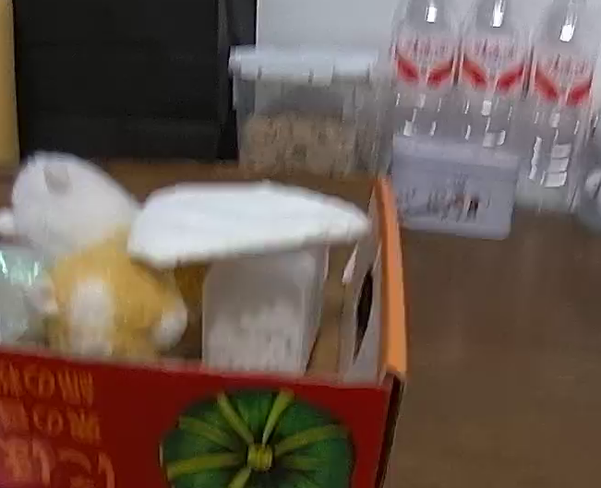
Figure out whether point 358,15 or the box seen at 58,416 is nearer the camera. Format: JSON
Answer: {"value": "box seen at 58,416"}
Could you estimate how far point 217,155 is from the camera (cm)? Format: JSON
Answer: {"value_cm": 58.8}
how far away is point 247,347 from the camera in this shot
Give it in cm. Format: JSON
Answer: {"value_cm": 28.5}
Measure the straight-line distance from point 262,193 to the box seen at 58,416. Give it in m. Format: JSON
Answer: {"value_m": 0.158}
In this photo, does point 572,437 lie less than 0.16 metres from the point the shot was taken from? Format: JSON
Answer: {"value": false}
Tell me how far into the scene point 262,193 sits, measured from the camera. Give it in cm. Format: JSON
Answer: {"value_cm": 32.5}
